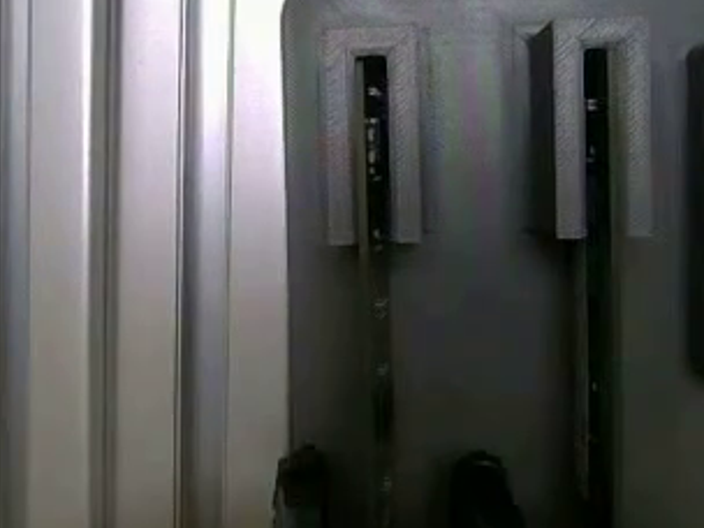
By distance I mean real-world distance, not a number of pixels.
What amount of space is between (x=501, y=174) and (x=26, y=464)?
11.1 cm

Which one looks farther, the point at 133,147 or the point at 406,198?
the point at 133,147

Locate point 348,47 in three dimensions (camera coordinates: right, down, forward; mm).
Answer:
(-1, -34, 142)

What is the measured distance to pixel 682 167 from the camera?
16.3cm

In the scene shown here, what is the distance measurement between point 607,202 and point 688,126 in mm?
31

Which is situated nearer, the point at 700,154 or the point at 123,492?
the point at 700,154

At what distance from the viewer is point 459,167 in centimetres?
16.5

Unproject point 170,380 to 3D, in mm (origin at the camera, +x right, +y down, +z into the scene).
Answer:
(-36, 23, 182)

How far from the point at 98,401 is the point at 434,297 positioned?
0.233 ft

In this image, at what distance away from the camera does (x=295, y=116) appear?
16.8cm

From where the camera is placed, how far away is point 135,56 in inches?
6.92

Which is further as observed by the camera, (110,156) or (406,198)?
(110,156)

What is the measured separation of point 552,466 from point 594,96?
0.223 ft

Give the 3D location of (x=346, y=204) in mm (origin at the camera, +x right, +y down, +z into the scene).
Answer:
(-1, -10, 146)

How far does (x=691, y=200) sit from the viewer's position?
0.16m

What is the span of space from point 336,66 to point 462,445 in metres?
0.07

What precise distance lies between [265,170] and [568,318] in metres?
0.06

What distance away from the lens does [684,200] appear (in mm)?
164

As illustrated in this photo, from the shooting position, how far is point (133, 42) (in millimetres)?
176

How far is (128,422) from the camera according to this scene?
0.599 feet

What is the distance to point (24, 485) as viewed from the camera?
0.607 ft
